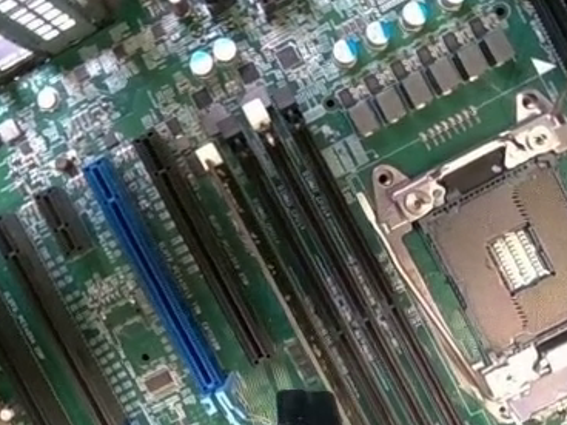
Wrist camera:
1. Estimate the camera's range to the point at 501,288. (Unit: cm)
Around 21 cm
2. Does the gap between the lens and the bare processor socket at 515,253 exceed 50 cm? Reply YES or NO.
NO
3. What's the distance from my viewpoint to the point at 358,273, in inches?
Around 9 in
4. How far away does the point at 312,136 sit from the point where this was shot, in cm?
Around 21 cm
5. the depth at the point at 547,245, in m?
Around 0.21 m
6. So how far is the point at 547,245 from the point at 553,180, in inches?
Around 1 in
